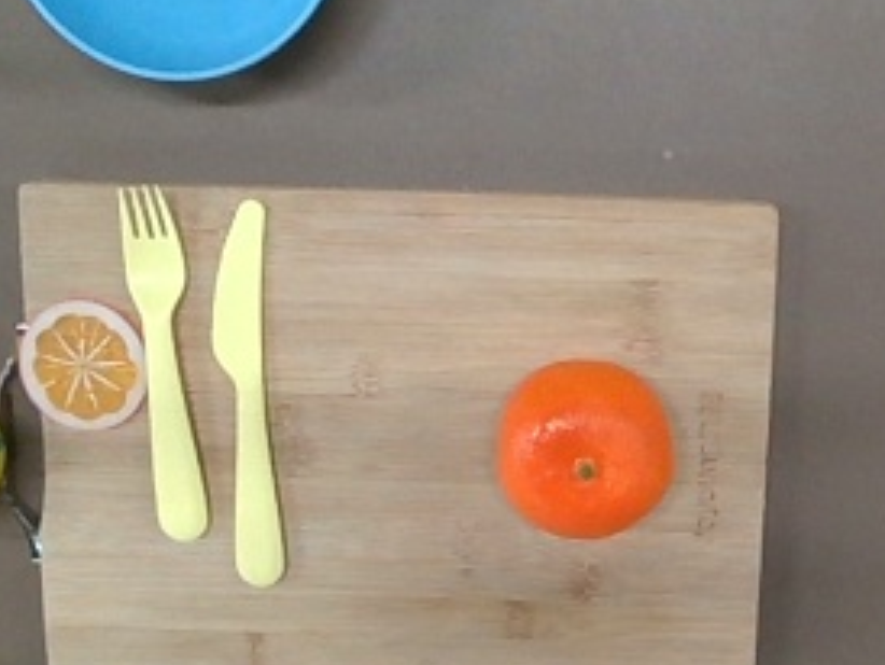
which one's actually smaller, the orange at (586, 443) or the cutting board at (411, 301)?
A: the orange B: the cutting board
-> A
Which way, left or right, should the cutting board at (411, 301) be dragged across the image to reach the orange at (586, 443)?
A: left B: right
-> B
vertically in the picture, does the cutting board at (411, 301) go down or up to reach the orange at (586, 443)?
A: down B: up
-> A
